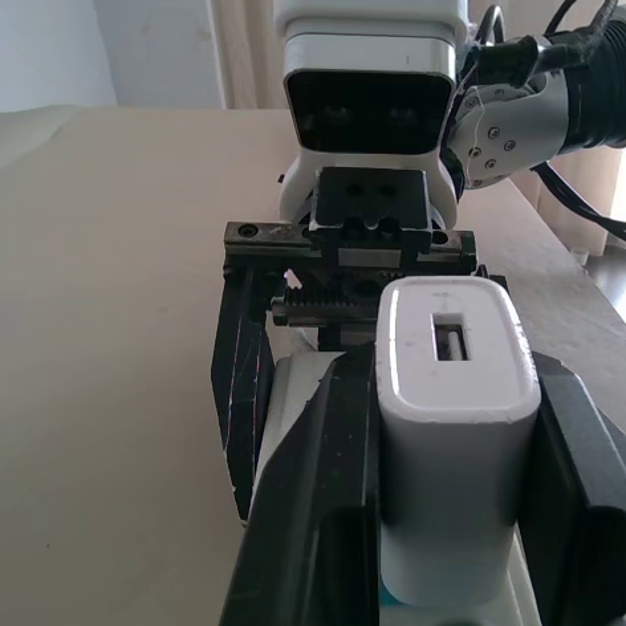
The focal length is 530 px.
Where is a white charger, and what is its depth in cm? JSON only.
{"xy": [456, 386], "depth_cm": 7.1}
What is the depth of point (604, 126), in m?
0.26
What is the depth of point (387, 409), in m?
0.07
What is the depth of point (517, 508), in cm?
8.0
